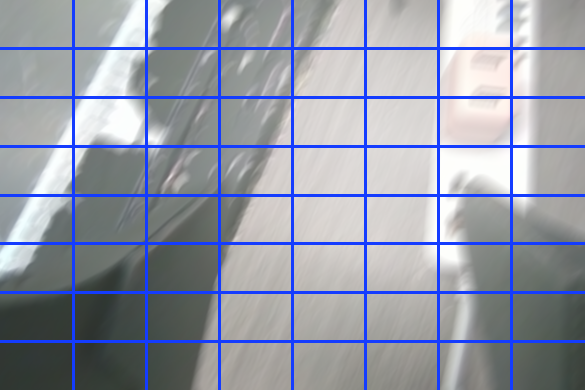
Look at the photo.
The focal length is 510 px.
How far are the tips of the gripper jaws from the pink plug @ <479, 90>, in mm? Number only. 100
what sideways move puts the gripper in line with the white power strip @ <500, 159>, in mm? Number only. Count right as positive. 79
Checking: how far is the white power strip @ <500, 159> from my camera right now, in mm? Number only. 258
